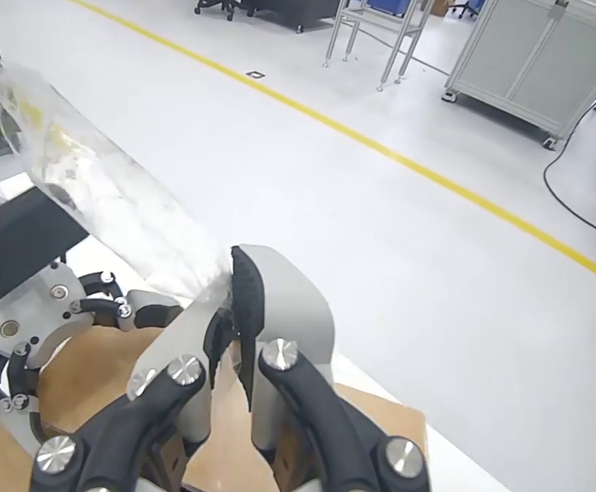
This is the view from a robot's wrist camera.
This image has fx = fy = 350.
**How much distance lies between the surface at 424,12 and the surface at 327,194, point to point?
1. 0.78 metres 2. 1.28 metres 3. 0.48 metres 4. 2.11 metres**
4

**How much distance lies between the surface at 465,172 and the surface at 28,401, point to point?
1. 2.49 metres 2. 1.22 metres**
1

**How much distance lies between the surface at 262,312 and the surface at 267,238, point to point?
1. 0.68 metres 2. 1.42 metres 3. 0.33 metres**
2

**please estimate depth for the surface at 327,194
1. 2.67 metres 2. 1.27 metres 3. 1.84 metres**
3

**Okay, the surface at 424,12 versus the surface at 465,172: which one's closer to the camera?
1. the surface at 465,172 2. the surface at 424,12**
1

**Where along the depth axis is the surface at 433,275, counting from the camera?
1. 4.97 metres 2. 2.82 metres 3. 1.60 metres**
3

